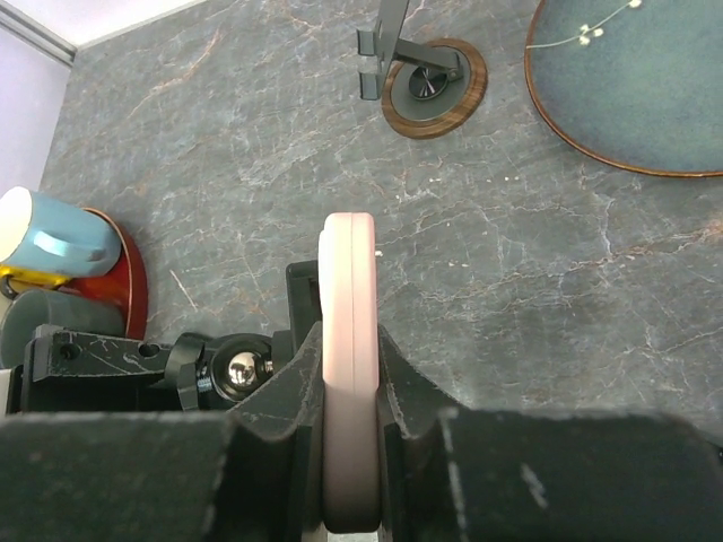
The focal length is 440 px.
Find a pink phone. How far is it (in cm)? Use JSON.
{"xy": [348, 281], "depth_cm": 10.3}
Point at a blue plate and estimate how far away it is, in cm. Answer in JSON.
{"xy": [643, 90], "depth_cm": 29.5}
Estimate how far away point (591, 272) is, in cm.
29.3
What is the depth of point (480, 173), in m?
0.346
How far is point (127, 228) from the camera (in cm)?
54.7
